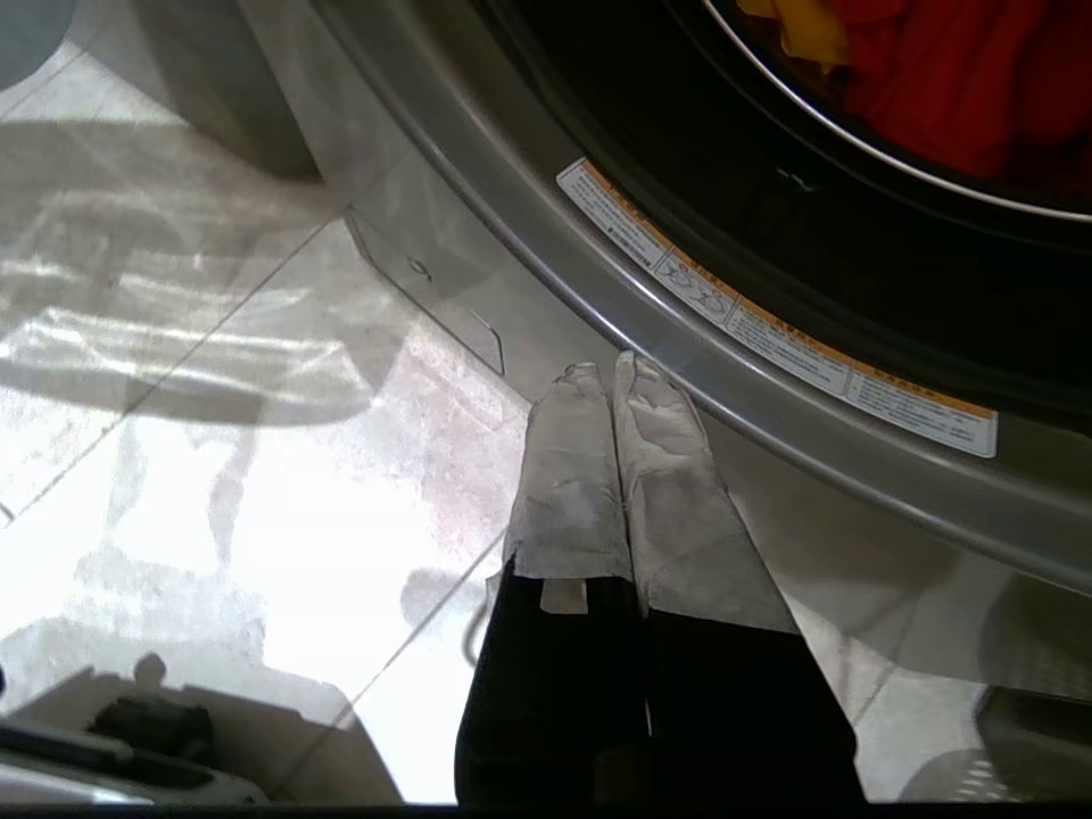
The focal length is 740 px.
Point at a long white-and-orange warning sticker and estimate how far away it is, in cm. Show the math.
Pixel: (771, 341)
Endpoints: (557, 186), (994, 455)
Span in the image = √((994 - 557)² + (455 - 186)²) = 513 px
Actual span ≈ 24.7 cm
Depth = focal length × actual span / span in the image = 740 × 24.7 / 513 = 35.6 cm
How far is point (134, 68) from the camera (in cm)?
71.5
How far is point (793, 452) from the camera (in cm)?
37.9
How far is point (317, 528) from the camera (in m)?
0.656
